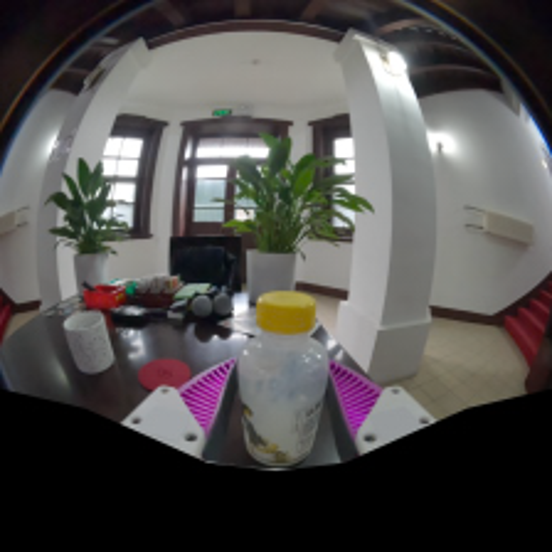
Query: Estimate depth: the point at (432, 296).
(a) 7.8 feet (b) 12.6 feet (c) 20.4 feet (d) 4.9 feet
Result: (a) 7.8 feet
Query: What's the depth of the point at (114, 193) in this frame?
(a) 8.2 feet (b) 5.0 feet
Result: (a) 8.2 feet
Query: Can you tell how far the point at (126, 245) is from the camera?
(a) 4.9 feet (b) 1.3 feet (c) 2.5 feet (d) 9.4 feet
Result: (d) 9.4 feet
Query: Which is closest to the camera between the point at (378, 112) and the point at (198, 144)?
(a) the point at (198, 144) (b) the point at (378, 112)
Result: (b) the point at (378, 112)
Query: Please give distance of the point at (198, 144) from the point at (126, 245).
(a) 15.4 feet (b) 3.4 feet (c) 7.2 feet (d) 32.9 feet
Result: (c) 7.2 feet
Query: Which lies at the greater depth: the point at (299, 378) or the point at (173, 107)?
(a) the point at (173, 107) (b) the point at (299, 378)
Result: (a) the point at (173, 107)
